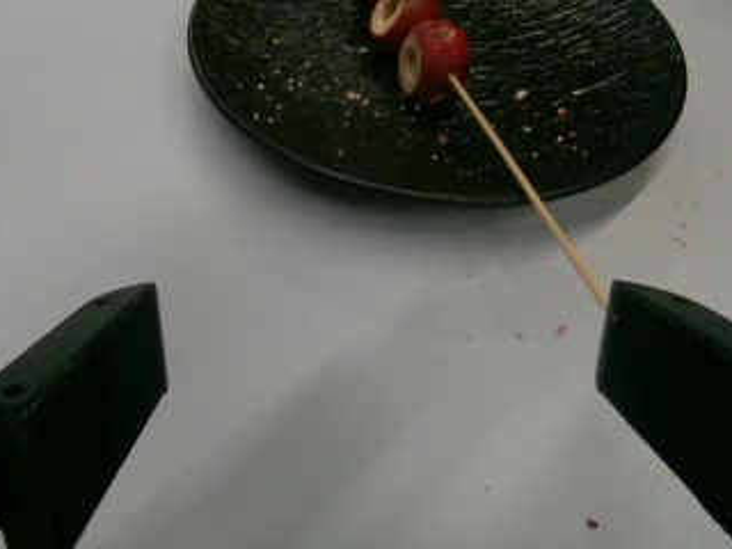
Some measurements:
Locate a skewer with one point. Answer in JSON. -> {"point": [531, 197]}
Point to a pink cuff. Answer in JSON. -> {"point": null}
